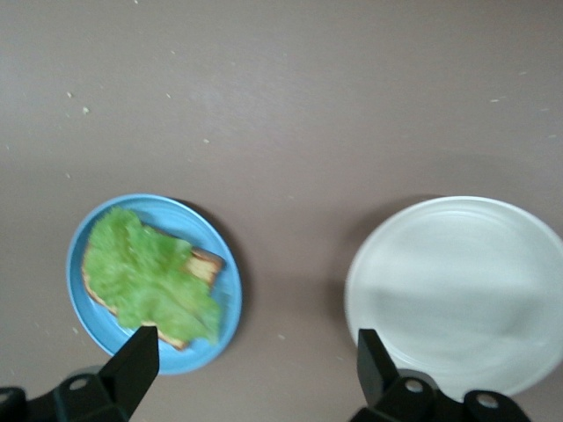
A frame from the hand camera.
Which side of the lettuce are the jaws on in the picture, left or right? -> right
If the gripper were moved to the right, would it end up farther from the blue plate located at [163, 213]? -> yes
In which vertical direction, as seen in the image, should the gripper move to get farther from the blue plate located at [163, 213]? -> down
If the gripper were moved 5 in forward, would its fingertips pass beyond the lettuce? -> no
